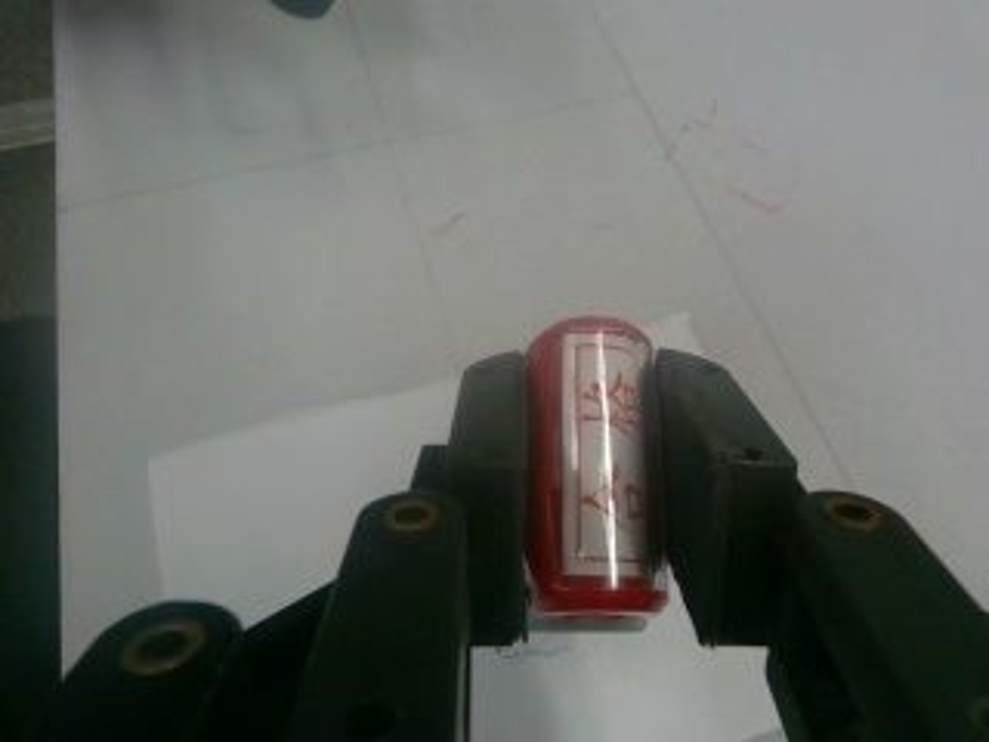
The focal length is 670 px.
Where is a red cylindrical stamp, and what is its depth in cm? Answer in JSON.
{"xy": [591, 477], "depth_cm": 8.6}
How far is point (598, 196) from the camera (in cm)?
22.2
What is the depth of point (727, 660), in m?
0.157
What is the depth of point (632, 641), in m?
0.158
